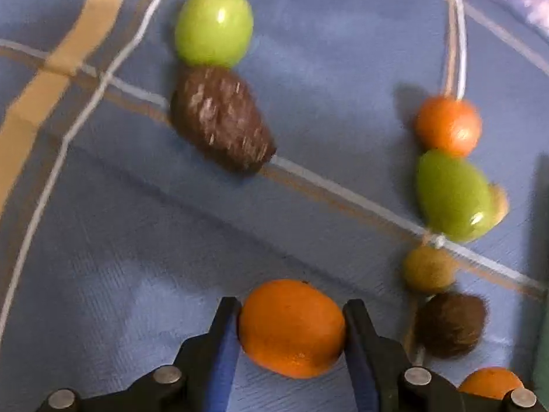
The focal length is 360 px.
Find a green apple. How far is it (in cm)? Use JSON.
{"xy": [215, 19], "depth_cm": 14.2}
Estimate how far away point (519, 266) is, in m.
0.19
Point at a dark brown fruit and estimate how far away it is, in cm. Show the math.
Position in the image: (215, 114)
Edge pixels: (198, 149), (248, 88)
Span in the image = sqrt((248 - 198)^2 + (149 - 88)^2) = 79 px
Real span: about 3.5 cm
Distance = focal length * real span / span in the image = 360 * 3.5 / 79 = 15.9 cm
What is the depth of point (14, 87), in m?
0.15
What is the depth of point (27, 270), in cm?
12.9
